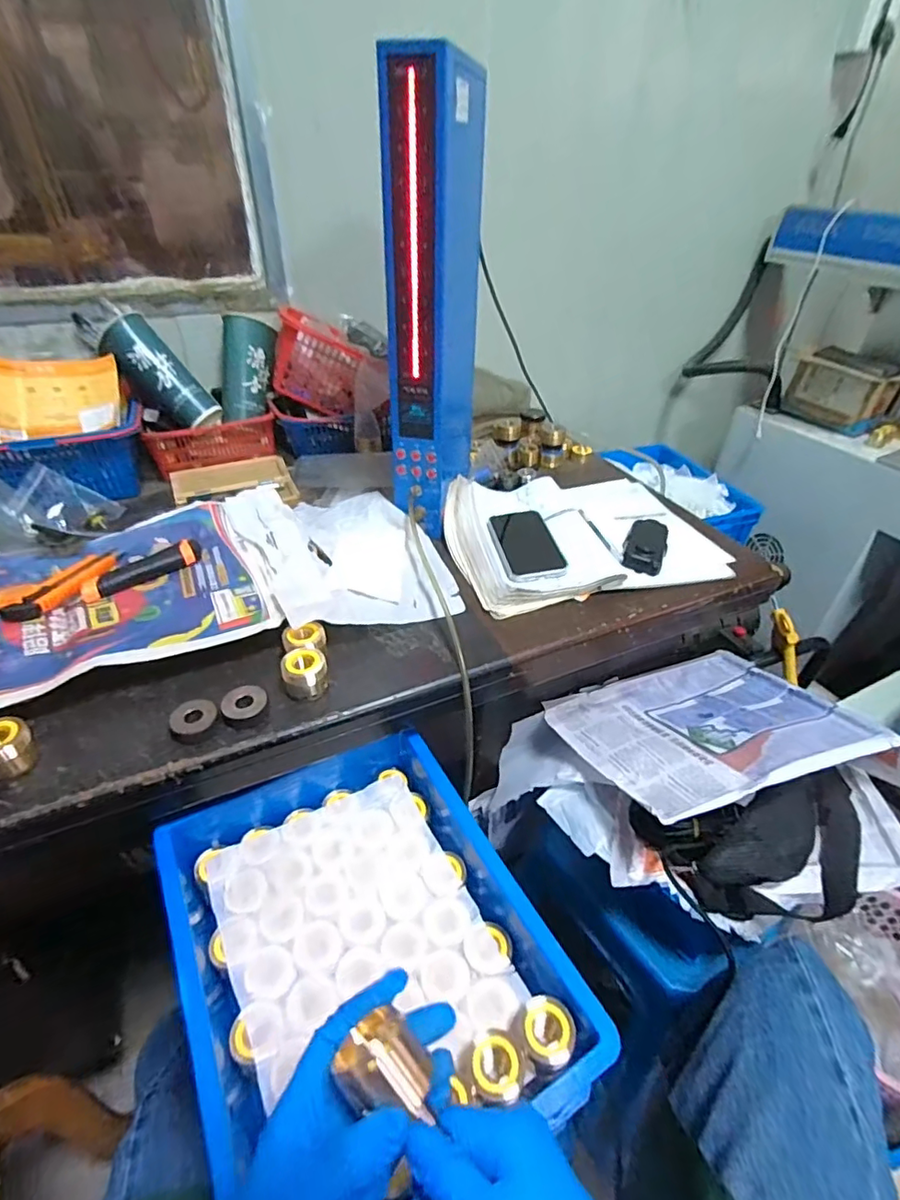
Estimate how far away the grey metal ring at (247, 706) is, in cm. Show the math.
Edge pixels: (219, 704), (268, 704)
Actual span across the view ~ 4.6 cm
Span in pixels = 268 - 219 = 49 px
Focal length ~ 550 px
Depth = focal length * actual span / span in pixels = 550 * 4.6 / 49 = 51.6 cm
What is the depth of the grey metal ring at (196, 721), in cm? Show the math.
Edge pixels: (168, 719), (218, 719)
Actual span across the view ~ 4.5 cm
Span in pixels = 218 - 168 = 50 px
Depth = focal length * actual span / span in pixels = 550 * 4.5 / 50 = 49.5 cm
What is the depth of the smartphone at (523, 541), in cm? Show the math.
Edge pixels: (513, 513), (540, 577)
Actual span across the view ~ 9.0 cm
Span in pixels = sqrt((540 - 513)**2 + (577 - 513)**2) = 69 px
Depth = focal length * actual span / span in pixels = 550 * 9.0 / 69 = 71.7 cm
